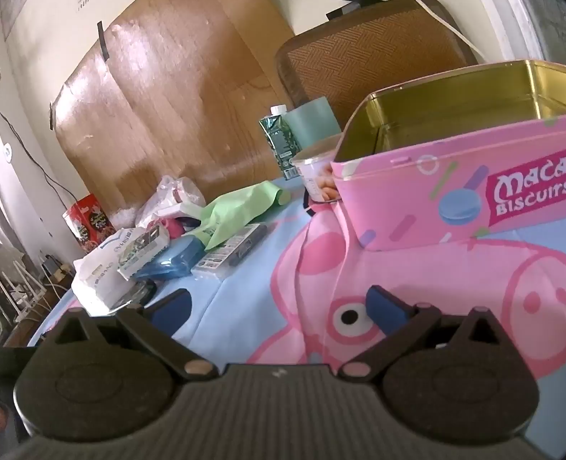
what's the real distance the surface at (231, 253) to the surface at (283, 3) Answer: approx 18.5 inches
Is the surface at (373, 277) in excess of 3 inches from the lens? Reply YES or NO. Answer: YES
Point to the open pink biscuit tin, then give the depth in inches. Answer: (446, 198), 5.6 inches
